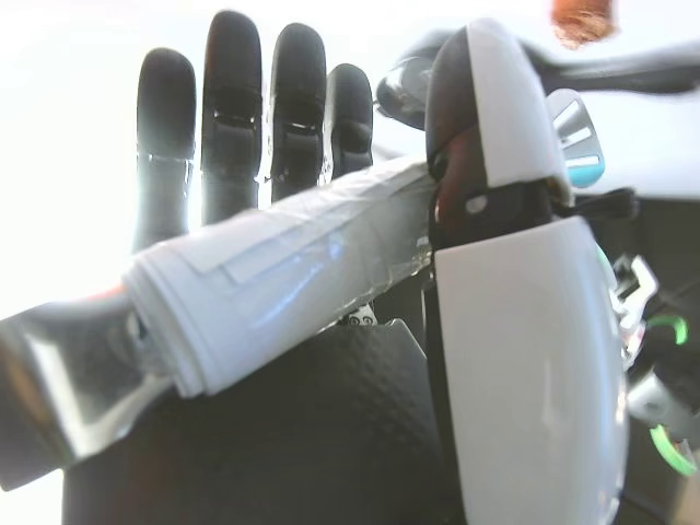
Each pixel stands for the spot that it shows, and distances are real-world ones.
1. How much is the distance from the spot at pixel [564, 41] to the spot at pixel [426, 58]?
11.0 cm
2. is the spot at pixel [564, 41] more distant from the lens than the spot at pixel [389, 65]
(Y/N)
N
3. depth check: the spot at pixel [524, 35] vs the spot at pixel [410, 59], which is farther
the spot at pixel [410, 59]
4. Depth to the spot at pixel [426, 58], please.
30.2 cm
